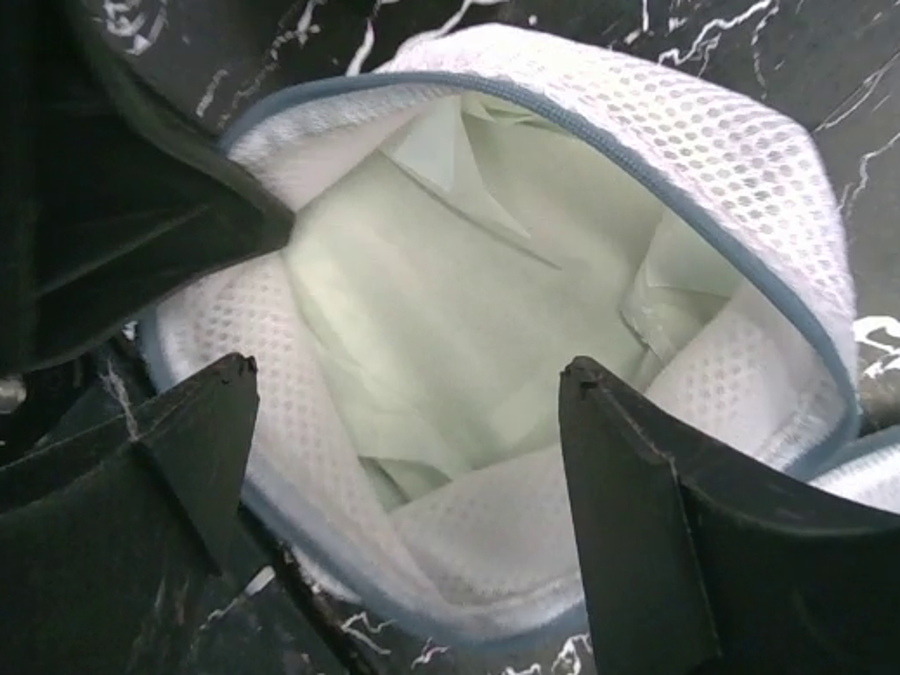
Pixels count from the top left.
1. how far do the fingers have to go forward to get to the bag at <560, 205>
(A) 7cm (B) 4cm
A
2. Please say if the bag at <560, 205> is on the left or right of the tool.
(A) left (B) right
B
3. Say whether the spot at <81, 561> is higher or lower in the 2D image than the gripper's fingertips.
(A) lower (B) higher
A
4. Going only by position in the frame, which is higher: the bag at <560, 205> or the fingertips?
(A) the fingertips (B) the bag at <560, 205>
B
